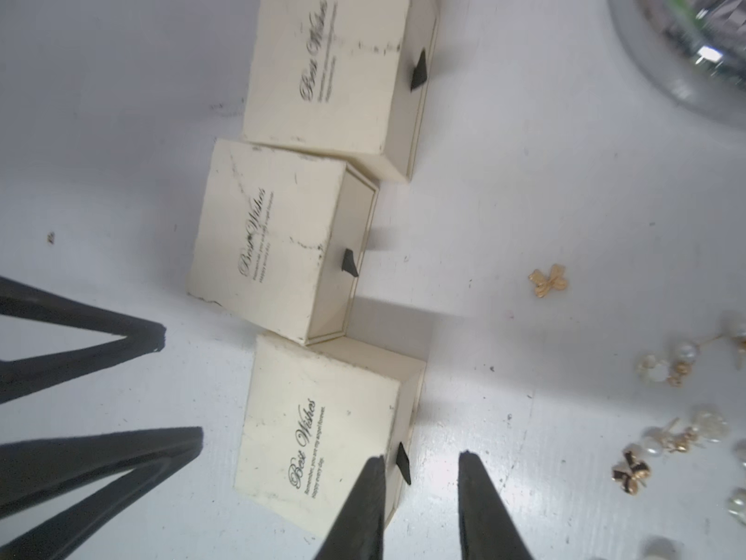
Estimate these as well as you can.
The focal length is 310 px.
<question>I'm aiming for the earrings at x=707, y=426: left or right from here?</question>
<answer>Right</answer>
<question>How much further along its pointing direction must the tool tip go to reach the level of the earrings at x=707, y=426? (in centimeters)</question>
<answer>2.9 cm</answer>
